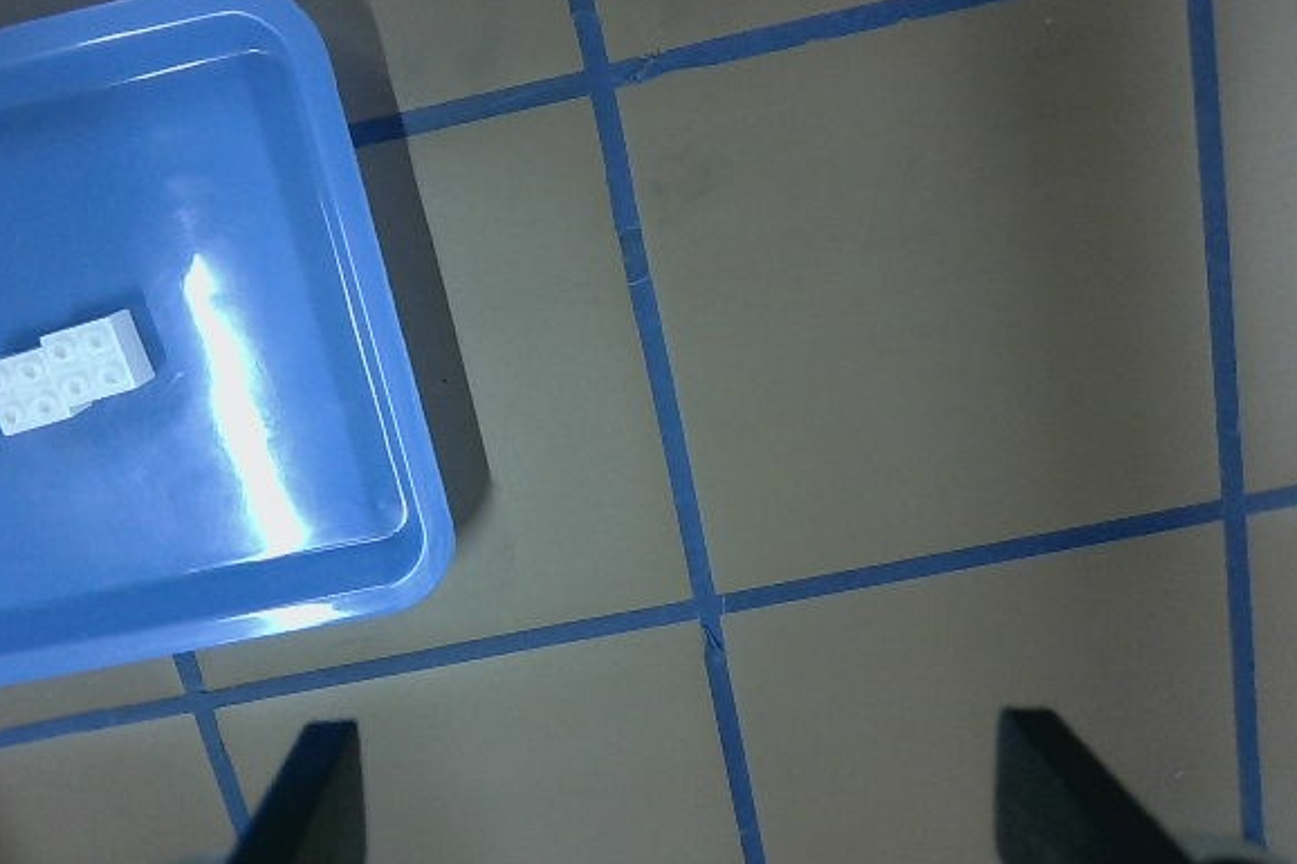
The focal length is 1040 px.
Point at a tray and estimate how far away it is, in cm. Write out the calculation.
Pixel: (405, 452)
Opposite edges: (45, 19), (170, 653)
Size in pixels = sqrt((170 - 45)^2 + (653 - 19)^2) = 646 px
Physical size: about 26.8 cm
Depth = focal length * physical size / size in pixels = 1040 * 26.8 / 646 = 43.1 cm
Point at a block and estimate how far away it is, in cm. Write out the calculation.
Pixel: (70, 371)
Opposite edges: (49, 335), (82, 409)
Size in pixels = sqrt((82 - 49)^2 + (409 - 335)^2) = 81 px
Physical size: about 3.3 cm
Depth = focal length * physical size / size in pixels = 1040 * 3.3 / 81 = 42.4 cm
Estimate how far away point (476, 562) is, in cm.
48.0
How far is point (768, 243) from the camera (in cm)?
44.0
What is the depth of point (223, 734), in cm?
50.6
